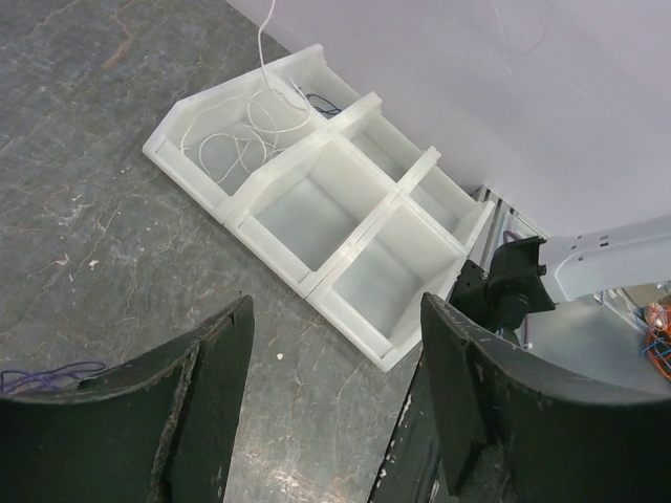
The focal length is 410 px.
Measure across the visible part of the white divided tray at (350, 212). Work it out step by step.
Actual size ≈ 35.9 cm
Edges: (217, 85), (446, 293)
Size in pixels = sqrt((446 - 217)^2 + (293 - 85)^2) = 309 px
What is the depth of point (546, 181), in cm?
72.7
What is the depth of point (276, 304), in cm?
45.9
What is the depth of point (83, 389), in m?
0.069
